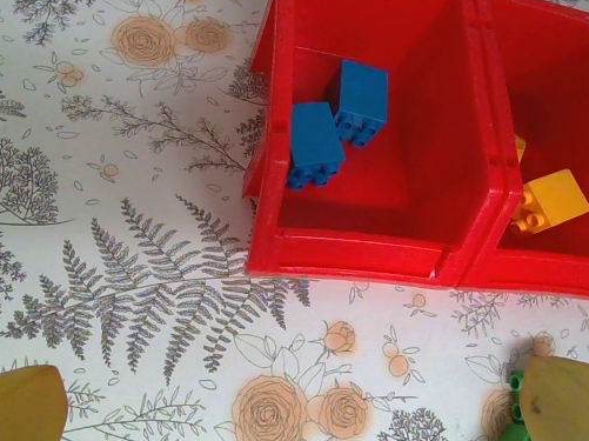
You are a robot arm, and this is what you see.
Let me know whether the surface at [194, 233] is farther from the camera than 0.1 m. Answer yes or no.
yes
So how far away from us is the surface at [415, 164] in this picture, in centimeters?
29.7 cm or so.
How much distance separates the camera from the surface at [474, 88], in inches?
The camera is 9.8 in from the surface at [474, 88].
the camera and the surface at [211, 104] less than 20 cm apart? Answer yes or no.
no
